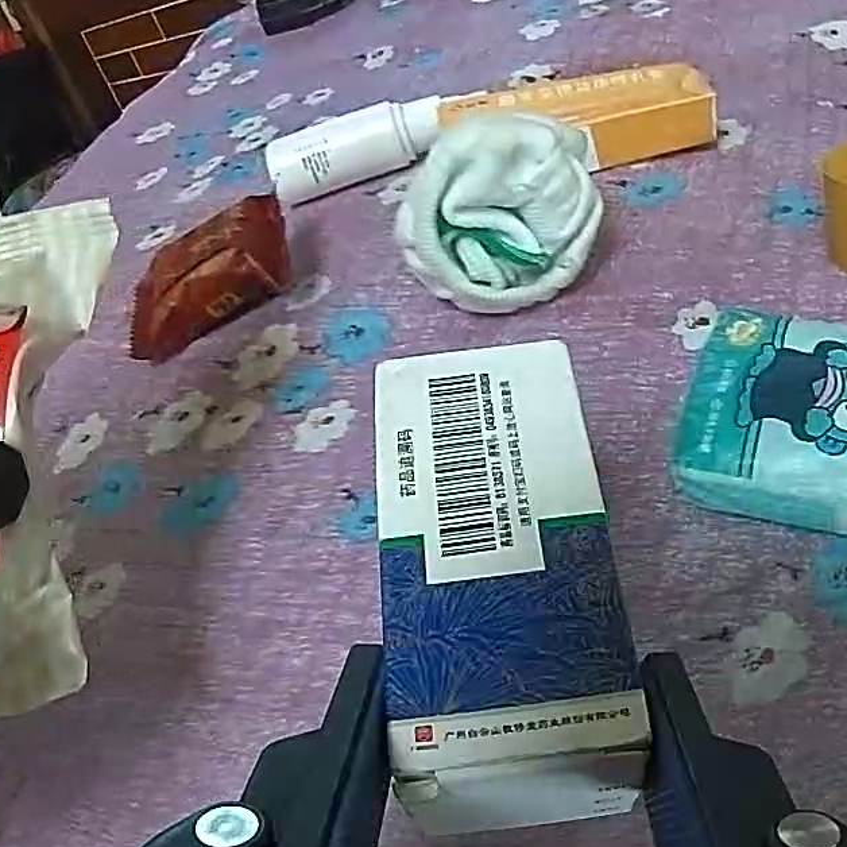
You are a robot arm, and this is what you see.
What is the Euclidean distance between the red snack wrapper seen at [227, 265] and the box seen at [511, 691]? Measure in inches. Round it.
Roughly 9 in.
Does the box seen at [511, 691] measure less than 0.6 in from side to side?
No.
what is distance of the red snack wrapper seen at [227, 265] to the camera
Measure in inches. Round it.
Roughly 11 in.
